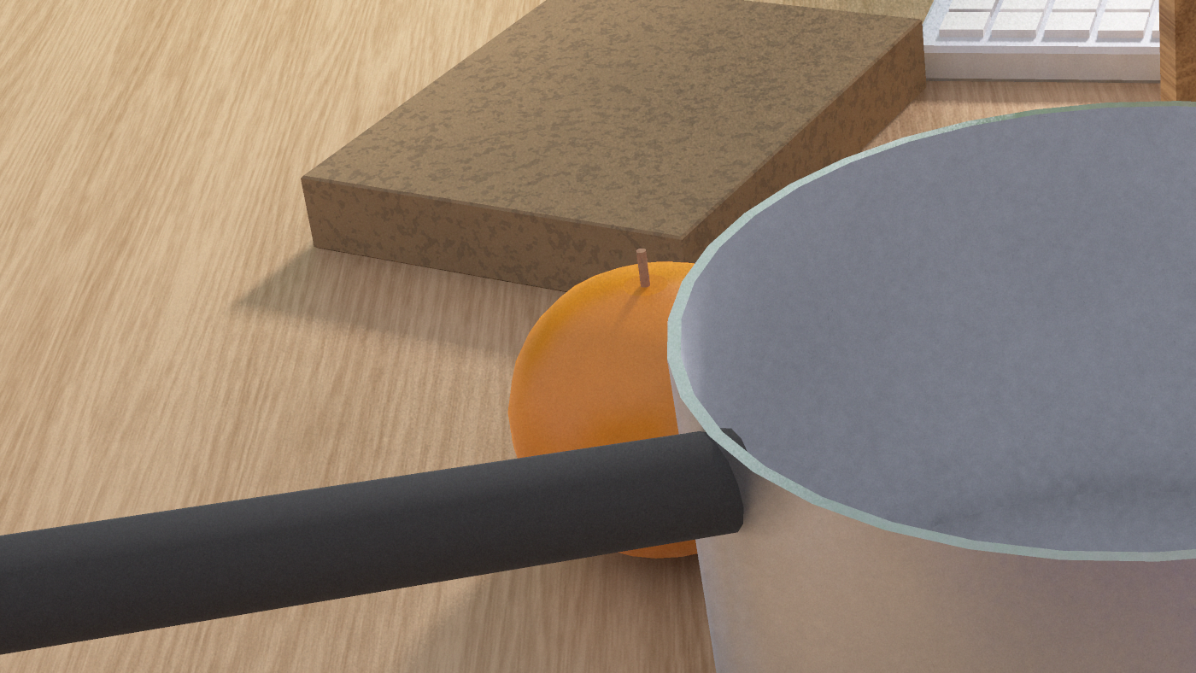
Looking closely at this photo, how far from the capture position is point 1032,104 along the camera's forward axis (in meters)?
0.924

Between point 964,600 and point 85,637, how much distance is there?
0.165m

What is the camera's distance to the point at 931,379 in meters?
0.675

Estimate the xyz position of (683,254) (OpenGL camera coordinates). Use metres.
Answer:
(0.027, 0.025, -0.810)

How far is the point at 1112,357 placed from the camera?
680 millimetres

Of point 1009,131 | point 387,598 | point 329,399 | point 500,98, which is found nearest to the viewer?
point 1009,131

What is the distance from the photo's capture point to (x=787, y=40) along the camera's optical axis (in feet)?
3.053

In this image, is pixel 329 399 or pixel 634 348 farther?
pixel 329 399

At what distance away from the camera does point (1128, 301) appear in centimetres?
67.1

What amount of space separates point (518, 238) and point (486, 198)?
1.8 centimetres

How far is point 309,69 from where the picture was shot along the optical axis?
3.392 feet

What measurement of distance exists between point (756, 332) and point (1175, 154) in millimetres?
116

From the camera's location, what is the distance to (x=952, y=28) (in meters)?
0.949

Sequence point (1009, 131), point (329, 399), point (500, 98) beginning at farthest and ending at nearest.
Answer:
point (500, 98) → point (329, 399) → point (1009, 131)

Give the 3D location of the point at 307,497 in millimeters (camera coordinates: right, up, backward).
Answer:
(-56, -31, -504)

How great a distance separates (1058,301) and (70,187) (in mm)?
429

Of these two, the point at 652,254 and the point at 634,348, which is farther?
the point at 652,254

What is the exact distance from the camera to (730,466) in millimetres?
531

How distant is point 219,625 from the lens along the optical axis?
2.304 ft

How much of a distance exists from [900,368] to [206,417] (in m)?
0.238

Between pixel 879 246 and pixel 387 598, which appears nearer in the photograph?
pixel 879 246

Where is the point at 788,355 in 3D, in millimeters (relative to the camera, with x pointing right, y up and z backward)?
(47, -5, -642)

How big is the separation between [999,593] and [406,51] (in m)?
0.589
